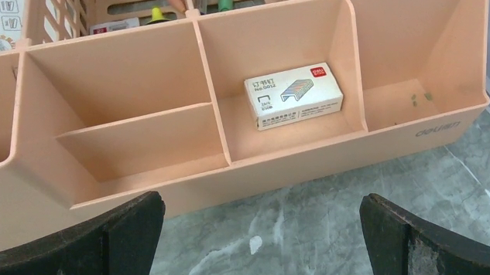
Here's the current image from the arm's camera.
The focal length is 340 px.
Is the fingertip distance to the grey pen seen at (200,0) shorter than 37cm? yep
